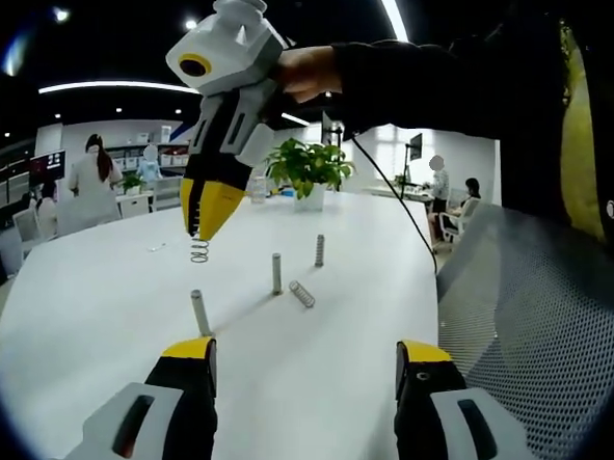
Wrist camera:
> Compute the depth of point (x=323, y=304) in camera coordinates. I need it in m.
0.28m.
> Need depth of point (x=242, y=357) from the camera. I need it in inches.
7in.
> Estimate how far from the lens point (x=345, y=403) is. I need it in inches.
5in.
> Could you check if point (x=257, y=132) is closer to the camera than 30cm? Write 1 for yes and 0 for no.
1
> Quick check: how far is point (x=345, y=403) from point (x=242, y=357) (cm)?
10cm.
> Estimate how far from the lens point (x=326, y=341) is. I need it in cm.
21cm.
